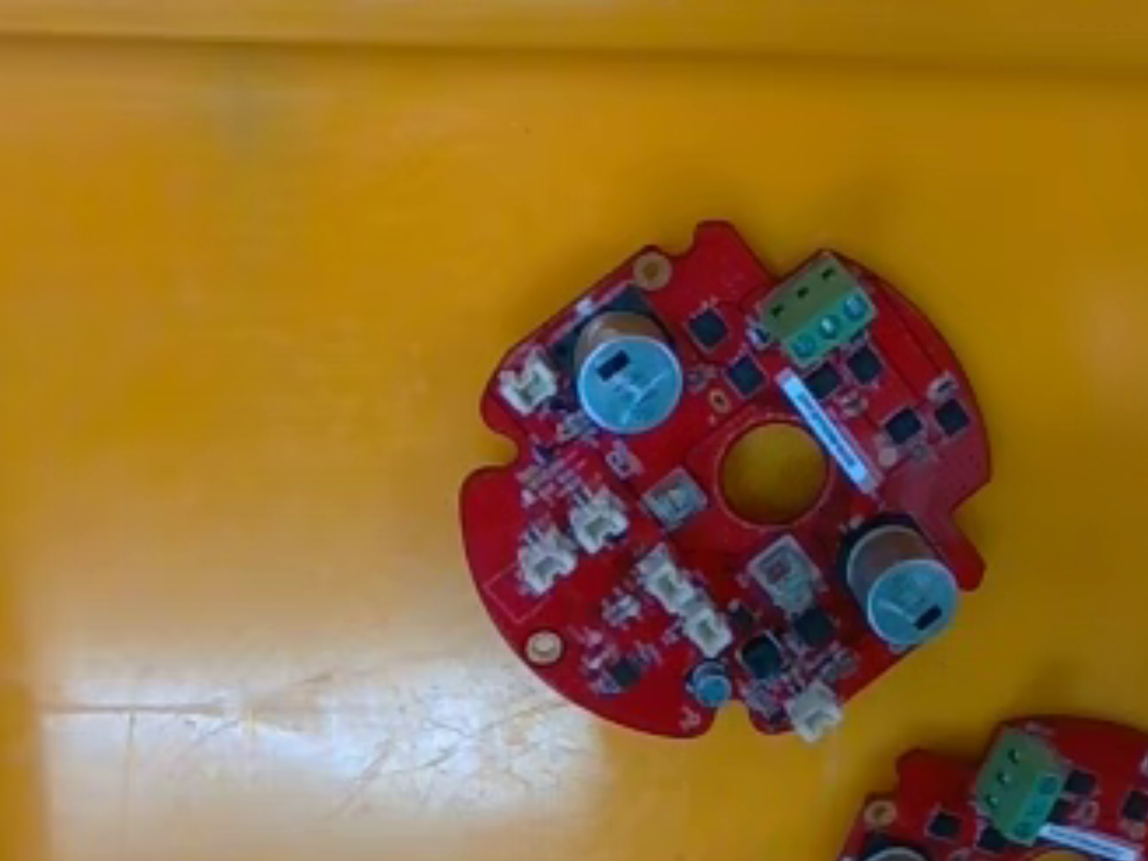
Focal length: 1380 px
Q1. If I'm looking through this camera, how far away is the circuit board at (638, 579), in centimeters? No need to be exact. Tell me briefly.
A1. Depth: 24 cm.

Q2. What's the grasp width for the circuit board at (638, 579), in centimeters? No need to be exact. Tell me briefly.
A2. Roughly 9 cm.

